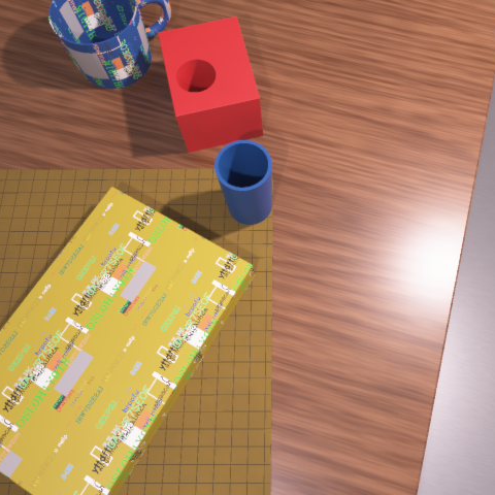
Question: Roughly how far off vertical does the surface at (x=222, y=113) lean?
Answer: 0 degrees

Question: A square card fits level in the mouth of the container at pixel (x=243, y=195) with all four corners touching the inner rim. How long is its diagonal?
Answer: 1.6 in

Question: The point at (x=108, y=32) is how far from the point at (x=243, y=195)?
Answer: 11.2 in

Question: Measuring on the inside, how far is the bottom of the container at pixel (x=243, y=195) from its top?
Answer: 2.8 in

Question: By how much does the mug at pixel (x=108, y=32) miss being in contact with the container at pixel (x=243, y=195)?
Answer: 6.3 in

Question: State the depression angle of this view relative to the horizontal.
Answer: 70 degrees

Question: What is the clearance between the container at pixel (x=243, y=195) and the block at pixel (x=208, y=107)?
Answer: 1.9 in

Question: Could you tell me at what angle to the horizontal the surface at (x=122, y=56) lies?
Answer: 87 degrees

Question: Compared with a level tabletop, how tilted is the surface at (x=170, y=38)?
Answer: 0 degrees

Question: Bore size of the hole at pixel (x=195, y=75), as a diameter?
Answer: 1.4 in

